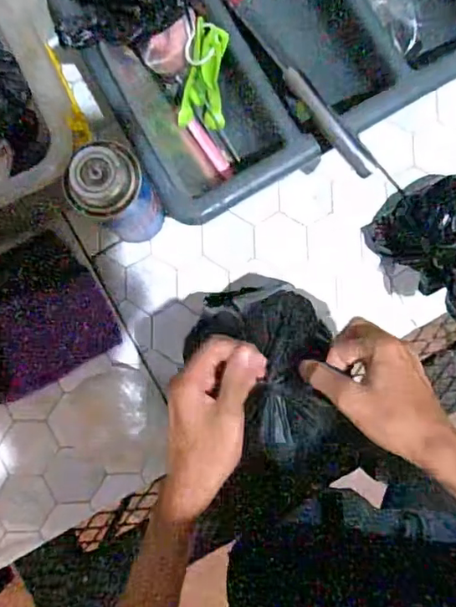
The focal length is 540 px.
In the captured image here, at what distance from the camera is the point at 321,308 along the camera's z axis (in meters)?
0.604

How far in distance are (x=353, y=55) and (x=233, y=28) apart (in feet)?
0.404

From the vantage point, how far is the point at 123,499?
61.2cm

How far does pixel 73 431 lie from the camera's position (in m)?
0.603

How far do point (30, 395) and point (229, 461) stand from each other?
0.290 m

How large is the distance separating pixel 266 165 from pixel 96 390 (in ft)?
1.010

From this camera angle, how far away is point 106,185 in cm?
43.7

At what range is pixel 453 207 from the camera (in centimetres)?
54.6

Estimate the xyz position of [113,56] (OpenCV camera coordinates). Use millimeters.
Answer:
(-110, -237, 509)

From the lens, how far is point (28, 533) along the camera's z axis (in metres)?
0.593

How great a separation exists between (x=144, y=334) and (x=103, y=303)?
0.193ft

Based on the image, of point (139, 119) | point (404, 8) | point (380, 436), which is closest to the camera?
point (380, 436)

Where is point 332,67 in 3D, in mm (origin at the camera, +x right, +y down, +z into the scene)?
(105, -238, 539)

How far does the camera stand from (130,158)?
0.448 meters

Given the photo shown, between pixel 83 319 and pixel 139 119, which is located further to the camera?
pixel 83 319

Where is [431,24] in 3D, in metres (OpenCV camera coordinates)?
(0.215, -0.295, 0.568)

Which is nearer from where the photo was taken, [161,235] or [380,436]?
[380,436]

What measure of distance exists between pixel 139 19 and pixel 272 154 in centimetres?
18.0

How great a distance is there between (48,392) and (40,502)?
117 millimetres

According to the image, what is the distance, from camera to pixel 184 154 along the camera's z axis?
582 millimetres

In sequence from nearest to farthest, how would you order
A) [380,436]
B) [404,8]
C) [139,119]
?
[380,436], [139,119], [404,8]

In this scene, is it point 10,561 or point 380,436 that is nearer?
point 380,436

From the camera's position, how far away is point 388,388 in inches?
15.74
